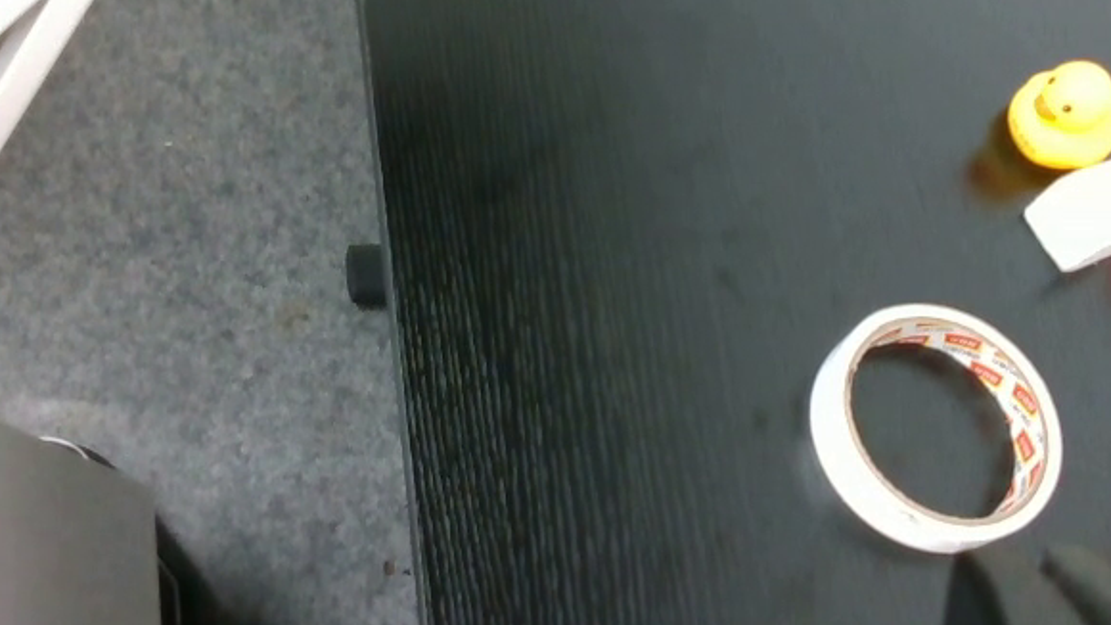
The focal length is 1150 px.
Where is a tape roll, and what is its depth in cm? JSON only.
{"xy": [935, 428], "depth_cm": 44.9}
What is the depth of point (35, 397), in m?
1.043
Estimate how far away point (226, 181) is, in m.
1.156
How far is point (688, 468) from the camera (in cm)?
41.4
